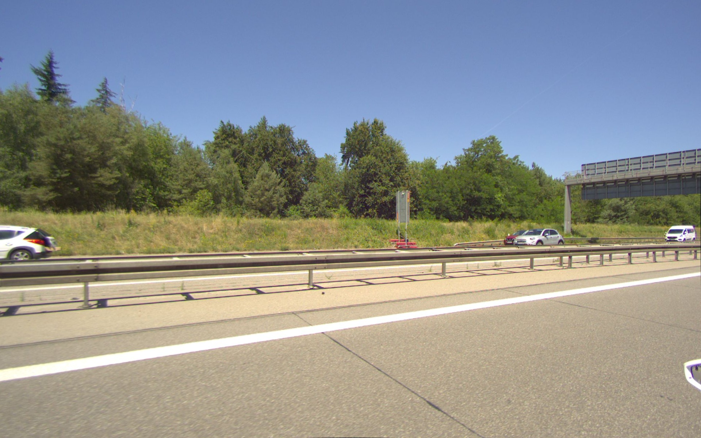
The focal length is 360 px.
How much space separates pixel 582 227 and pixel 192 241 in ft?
171

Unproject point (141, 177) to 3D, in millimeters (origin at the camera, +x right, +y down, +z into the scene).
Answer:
(-25334, -5051, 42976)

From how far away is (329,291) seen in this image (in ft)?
23.2

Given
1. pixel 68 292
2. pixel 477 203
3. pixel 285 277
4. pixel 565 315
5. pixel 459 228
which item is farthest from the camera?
pixel 477 203

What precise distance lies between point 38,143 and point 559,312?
42887mm

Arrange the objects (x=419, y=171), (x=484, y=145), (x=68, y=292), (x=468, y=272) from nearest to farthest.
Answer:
(x=68, y=292)
(x=468, y=272)
(x=419, y=171)
(x=484, y=145)

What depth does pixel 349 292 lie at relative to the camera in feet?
22.8

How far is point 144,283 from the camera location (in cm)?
775

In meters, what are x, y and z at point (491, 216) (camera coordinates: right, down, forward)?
(18.17, -0.68, 47.01)

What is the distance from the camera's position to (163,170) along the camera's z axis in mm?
45816

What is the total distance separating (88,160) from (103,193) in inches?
132

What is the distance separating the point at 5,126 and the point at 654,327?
1725 inches

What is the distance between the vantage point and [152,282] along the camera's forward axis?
796cm

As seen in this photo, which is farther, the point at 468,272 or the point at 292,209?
the point at 292,209

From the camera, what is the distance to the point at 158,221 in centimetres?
2531

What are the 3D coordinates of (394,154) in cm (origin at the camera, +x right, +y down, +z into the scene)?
(561, -877, 4927)

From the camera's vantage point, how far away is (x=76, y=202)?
32.2 metres

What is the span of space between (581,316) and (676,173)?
46.5 m

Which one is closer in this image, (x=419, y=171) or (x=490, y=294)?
(x=490, y=294)

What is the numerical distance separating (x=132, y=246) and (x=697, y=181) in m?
52.5

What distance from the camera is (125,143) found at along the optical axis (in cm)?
3942

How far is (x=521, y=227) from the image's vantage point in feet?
145

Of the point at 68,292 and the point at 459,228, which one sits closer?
the point at 68,292
